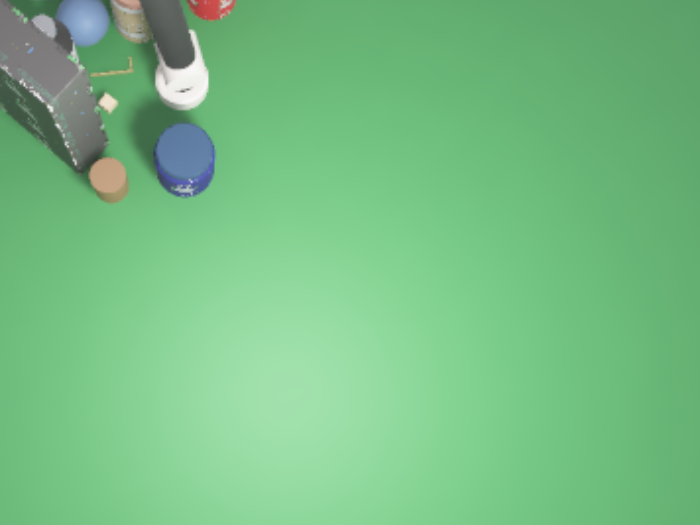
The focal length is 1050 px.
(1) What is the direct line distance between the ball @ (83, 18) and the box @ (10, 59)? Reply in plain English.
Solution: approx 0.28 metres
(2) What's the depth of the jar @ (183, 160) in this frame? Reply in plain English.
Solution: The camera is 1.24 metres from the jar @ (183, 160).
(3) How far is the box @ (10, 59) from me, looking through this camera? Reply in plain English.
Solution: 1.02 metres or so.
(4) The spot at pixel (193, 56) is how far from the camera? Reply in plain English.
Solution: It's about 1.23 metres away.
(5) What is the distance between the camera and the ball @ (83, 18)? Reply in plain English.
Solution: 1.29 metres.
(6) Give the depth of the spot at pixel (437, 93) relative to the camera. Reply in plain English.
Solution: It's 1.41 metres away.
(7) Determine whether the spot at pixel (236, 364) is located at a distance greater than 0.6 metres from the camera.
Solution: yes
